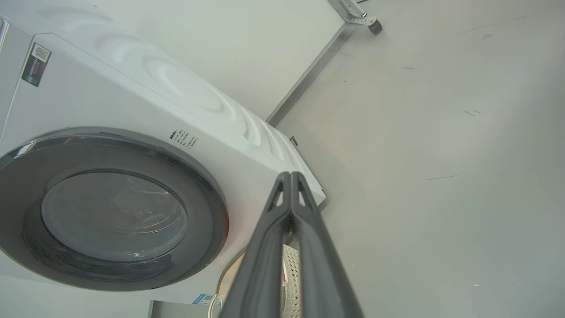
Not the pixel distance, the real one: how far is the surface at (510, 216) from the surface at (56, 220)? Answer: about 913 millimeters
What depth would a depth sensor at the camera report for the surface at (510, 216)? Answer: about 341 millimeters
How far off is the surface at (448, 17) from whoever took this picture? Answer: about 625 millimeters
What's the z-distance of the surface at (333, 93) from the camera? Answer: about 920 millimeters
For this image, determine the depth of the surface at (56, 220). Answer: about 474 millimeters
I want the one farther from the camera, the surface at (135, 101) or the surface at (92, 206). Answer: the surface at (92, 206)
